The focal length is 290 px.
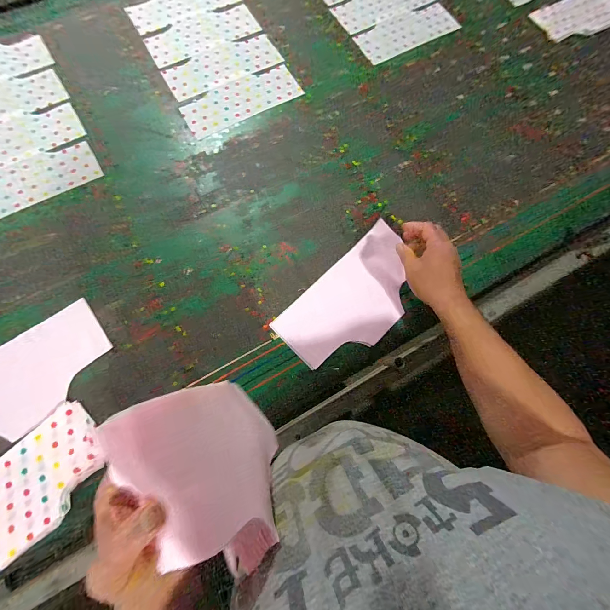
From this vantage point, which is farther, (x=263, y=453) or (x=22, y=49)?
(x=22, y=49)

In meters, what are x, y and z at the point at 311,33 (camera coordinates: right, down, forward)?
(0.017, -0.741, 0.799)

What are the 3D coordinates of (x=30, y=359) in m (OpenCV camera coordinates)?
(-0.497, 0.098, 0.530)

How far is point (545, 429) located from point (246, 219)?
60.1cm

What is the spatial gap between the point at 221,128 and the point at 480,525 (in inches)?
32.44

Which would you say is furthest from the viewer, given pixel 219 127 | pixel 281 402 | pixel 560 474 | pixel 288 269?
pixel 219 127

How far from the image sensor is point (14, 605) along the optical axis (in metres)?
0.50

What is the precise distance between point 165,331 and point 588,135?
108.0 centimetres

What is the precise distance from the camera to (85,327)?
1.815ft

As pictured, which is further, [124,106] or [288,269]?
[124,106]

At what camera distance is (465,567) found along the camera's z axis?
0.20 meters

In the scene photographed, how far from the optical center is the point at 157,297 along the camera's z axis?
0.57 metres

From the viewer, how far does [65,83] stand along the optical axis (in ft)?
2.33

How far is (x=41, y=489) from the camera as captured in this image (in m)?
0.47

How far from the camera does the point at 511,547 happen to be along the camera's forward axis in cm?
20.8

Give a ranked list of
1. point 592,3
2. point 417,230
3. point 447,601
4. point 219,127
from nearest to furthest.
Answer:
point 447,601, point 417,230, point 219,127, point 592,3

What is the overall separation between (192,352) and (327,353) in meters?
0.26

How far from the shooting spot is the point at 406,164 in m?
0.67

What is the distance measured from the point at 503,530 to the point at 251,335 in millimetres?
437

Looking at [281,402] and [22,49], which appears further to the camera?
[22,49]

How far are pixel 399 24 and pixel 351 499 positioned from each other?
1.14 m

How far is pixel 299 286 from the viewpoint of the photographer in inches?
23.24

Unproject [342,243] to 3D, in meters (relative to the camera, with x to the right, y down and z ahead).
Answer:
(0.081, -0.131, 0.623)
